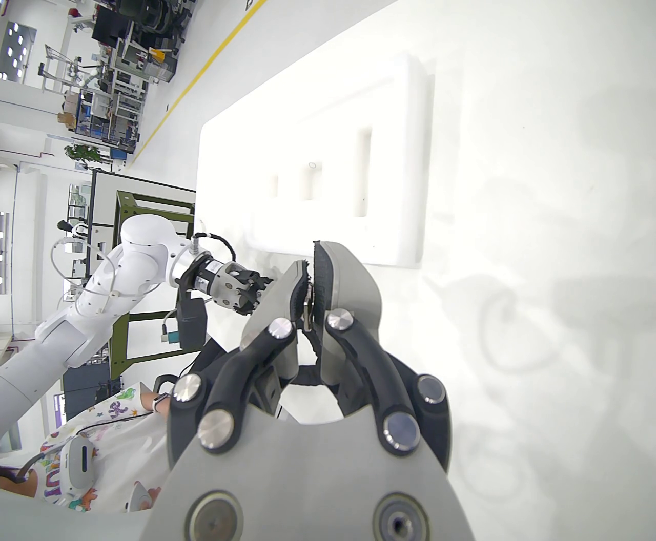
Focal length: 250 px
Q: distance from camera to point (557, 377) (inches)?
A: I'd say 6.9 in.
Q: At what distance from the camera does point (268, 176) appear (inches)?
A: 16.0 in, roughly.
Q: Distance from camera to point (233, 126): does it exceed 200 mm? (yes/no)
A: Yes
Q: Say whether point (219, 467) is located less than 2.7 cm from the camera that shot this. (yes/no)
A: No
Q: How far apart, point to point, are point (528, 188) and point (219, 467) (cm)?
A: Roughly 25.8 cm in a straight line.
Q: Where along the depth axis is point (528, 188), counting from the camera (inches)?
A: Roughly 7.4 in from the viewpoint.
